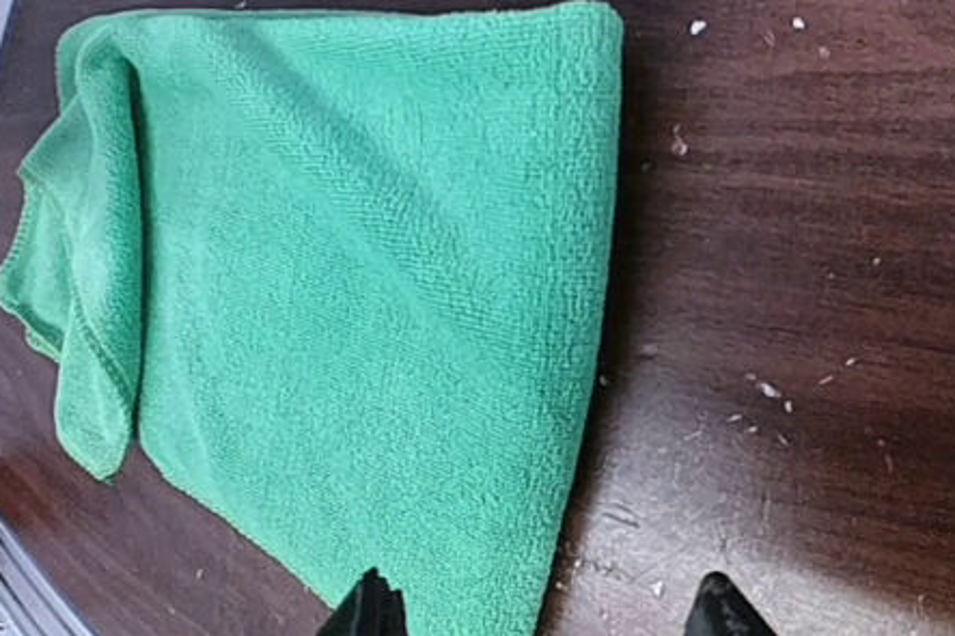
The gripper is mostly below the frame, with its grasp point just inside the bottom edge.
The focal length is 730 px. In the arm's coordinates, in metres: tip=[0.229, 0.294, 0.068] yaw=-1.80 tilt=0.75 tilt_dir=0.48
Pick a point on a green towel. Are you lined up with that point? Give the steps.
Green towel: pixel (307, 266)
Spot straight below the gripper: (687, 513)
Error right in the picture ≈ -0.090 m
Error up in the picture ≈ 0.055 m
Picture right, in the arm's axes = (cos(yaw), sin(yaw)) = (cos(-1.80), sin(-1.80)) = (-0.227, -0.974)
Picture up, in the arm's axes = (-sin(yaw), cos(yaw)) = (0.974, -0.227)
Move = error right * picture right + error up * picture up = -0.090 * (-0.227, -0.974) + 0.055 * (0.974, -0.227) = (0.074, 0.075) m
Goal = tip + move = (0.229, 0.294) + (0.074, 0.075) = (0.303, 0.369) m
Distance to move = sqrt(0.074^2 + 0.075^2) = 0.105 m
Lined up (within 0.02 m)? 0.105 >= 0.02, so no
